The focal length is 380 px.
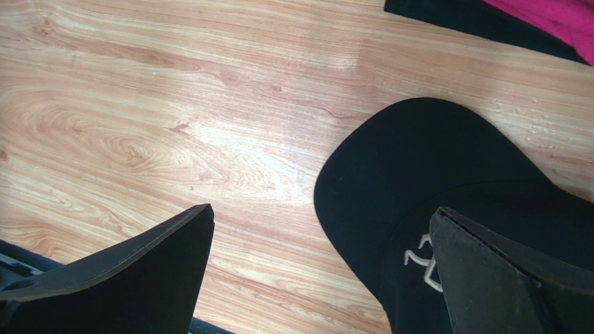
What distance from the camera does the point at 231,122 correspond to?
14.16 inches

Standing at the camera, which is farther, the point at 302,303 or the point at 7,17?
the point at 7,17

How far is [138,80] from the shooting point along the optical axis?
389 millimetres

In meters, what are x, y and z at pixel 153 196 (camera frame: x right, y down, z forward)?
(-0.152, 0.032, 0.408)

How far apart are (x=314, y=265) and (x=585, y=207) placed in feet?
0.731

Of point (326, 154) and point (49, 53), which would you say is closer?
point (326, 154)

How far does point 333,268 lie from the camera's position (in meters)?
0.349

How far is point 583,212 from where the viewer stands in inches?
9.30

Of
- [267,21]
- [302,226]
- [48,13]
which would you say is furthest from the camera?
[48,13]

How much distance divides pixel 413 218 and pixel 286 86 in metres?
0.158

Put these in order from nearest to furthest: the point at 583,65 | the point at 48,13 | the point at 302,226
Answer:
the point at 583,65 < the point at 302,226 < the point at 48,13

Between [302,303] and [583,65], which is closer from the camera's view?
[583,65]

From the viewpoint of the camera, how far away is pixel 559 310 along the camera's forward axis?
0.064 metres

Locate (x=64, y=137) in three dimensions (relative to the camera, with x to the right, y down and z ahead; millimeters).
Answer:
(-262, -34, 438)

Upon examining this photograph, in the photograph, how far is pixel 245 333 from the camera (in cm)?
39.7

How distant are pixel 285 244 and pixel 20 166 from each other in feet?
1.147

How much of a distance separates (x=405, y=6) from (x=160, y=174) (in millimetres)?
286

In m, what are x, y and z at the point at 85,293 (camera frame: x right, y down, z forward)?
(-0.040, 0.024, 0.074)

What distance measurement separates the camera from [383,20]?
29.6 centimetres

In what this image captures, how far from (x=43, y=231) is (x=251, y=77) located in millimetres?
341

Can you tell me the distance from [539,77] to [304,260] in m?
0.250

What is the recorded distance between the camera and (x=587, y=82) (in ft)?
0.831

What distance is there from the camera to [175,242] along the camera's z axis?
0.375ft
